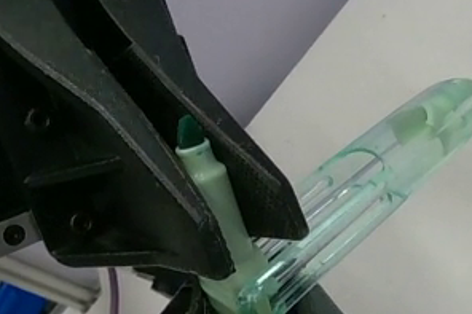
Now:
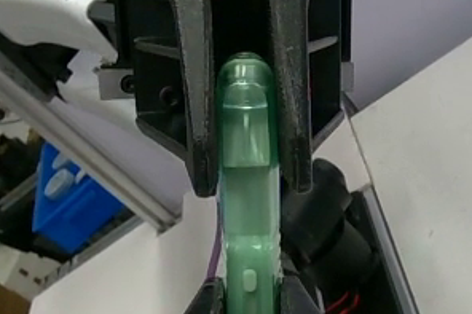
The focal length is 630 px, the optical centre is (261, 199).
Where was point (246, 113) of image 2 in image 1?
moved
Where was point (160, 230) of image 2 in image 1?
[83, 309]
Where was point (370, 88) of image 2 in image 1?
[244, 111]
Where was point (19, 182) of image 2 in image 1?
out of view
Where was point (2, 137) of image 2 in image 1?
out of view
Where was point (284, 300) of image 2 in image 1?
on the gripper
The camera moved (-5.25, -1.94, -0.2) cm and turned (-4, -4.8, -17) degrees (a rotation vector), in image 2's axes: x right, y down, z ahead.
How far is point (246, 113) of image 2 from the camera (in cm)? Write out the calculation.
Match in image 1: it moved, so can't triangulate
Depth ≈ 12.4 cm
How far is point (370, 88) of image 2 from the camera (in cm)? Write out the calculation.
Match in image 1: (244, 111)
Lens distortion: small
With the camera's turn undone = (244, 111) rotated by (4, 4.8, 17) degrees = (330, 73)
Disparity in x = 330 − 370 = -40 px
Pixels from centre = 330 − 261 = 69 px
Depth = (focal length × move right − pixels from centre × move ahead) / disparity = (630 × (-5.25) − 69 × (-0.2)) / (-40) = (-3307.5 − (-13.8)) / (-40) = -3293.7 / (-40) = 82.3 cm
